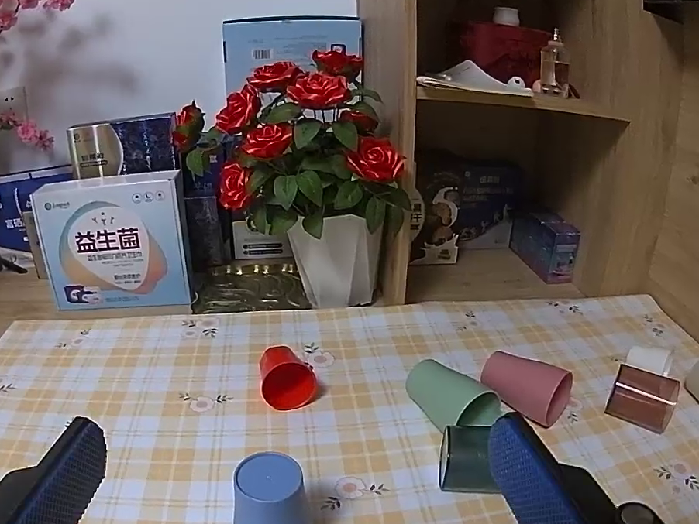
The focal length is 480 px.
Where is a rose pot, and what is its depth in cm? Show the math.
Position in the image: (337, 263)
Edge pixels: (298, 267), (379, 257)
Size in the image = sqrt((379 - 298)^2 + (267 - 257)^2) = 82 px
Real size ≈ 13.5 cm
Depth = focal length * real size / size in the image = 480 * 13.5 / 82 = 79.0 cm
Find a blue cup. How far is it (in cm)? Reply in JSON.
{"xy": [273, 515], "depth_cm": 33.0}
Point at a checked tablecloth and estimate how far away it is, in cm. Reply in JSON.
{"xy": [159, 387], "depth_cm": 61.0}
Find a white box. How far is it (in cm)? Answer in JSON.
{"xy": [124, 251], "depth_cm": 81.2}
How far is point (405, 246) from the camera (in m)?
0.731
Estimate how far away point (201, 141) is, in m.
0.722
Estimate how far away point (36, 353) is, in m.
0.673
